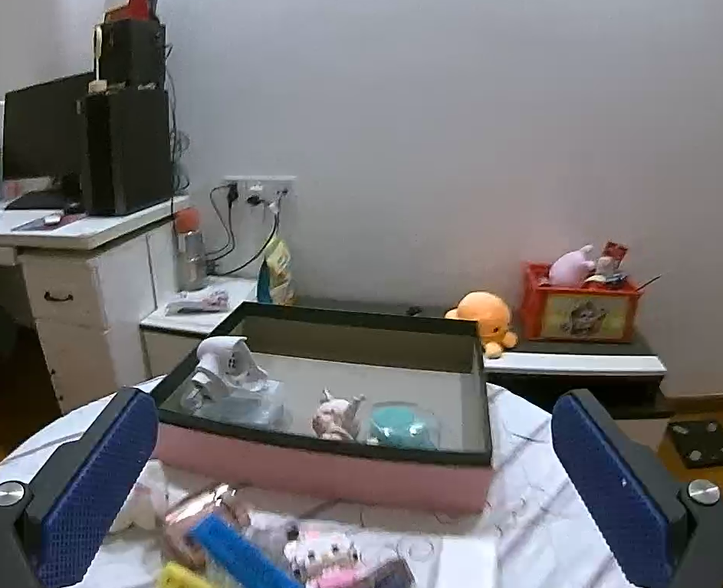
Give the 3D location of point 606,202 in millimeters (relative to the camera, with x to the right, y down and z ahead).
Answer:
(756, -268, 1295)

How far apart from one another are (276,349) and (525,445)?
0.303m

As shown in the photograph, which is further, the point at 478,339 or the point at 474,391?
the point at 478,339

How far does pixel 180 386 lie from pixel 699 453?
5.272 ft

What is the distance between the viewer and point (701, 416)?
4.640 ft

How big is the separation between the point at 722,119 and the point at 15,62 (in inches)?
106.96

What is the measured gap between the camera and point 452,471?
312 millimetres

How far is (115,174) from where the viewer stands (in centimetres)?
116.2

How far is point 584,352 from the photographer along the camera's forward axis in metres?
1.178

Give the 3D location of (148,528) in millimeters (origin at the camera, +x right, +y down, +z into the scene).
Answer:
(-150, 171, 285)

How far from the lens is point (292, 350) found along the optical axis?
550 mm

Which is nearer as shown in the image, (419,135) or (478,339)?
(478,339)

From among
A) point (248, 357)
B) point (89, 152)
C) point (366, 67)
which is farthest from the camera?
point (366, 67)

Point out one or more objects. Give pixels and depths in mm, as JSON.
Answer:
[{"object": "small doll", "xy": [333, 413], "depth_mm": 376}, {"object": "blue bar", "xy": [248, 566], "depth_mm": 230}, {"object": "monitor", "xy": [44, 133], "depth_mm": 1329}, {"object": "white hair dryer", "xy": [223, 366], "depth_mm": 392}, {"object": "low dark bench", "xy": [574, 356], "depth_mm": 1160}, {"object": "white charger", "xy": [466, 573], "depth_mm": 251}]

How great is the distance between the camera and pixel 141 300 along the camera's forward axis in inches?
49.53

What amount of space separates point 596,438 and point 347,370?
0.443 metres

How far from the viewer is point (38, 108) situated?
130.7cm

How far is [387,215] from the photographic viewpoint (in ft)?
4.660
